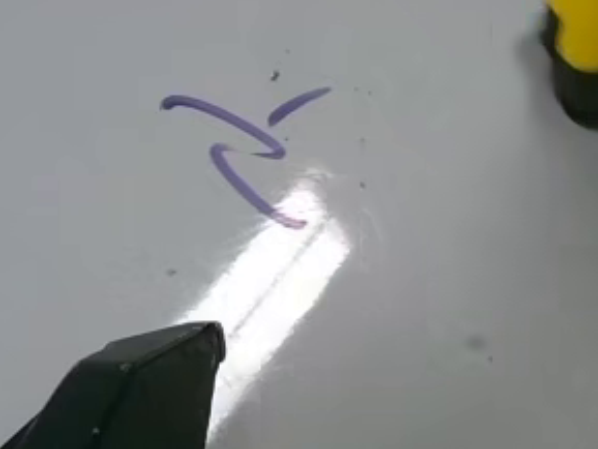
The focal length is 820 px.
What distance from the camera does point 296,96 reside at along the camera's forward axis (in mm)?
181

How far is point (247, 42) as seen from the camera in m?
0.186

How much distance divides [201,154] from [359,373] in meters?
0.054

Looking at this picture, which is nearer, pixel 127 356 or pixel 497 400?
pixel 127 356

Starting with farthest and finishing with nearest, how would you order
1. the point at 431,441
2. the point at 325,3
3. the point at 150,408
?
the point at 325,3 → the point at 431,441 → the point at 150,408

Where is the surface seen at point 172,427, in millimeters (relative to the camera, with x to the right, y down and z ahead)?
(-13, 21, 88)

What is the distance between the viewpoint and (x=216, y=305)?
149 mm

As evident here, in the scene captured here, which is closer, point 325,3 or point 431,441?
point 431,441

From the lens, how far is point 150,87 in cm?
17.2

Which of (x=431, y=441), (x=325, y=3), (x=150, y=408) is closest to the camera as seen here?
(x=150, y=408)

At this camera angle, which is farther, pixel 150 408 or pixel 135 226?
pixel 135 226

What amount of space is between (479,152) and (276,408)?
0.080m

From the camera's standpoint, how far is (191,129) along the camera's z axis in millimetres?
169

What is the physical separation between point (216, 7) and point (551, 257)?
9.2 centimetres

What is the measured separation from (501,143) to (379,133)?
0.030 meters

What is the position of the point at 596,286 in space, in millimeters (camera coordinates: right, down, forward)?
(65, 13, 171)

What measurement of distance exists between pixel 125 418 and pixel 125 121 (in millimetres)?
101

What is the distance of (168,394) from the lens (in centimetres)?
8.7

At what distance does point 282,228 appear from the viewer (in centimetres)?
16.2

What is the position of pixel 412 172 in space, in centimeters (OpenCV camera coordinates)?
(2.5, -1.1, 17.7)

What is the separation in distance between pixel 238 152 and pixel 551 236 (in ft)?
0.229

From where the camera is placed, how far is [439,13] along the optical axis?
206 mm

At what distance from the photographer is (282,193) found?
0.166 meters
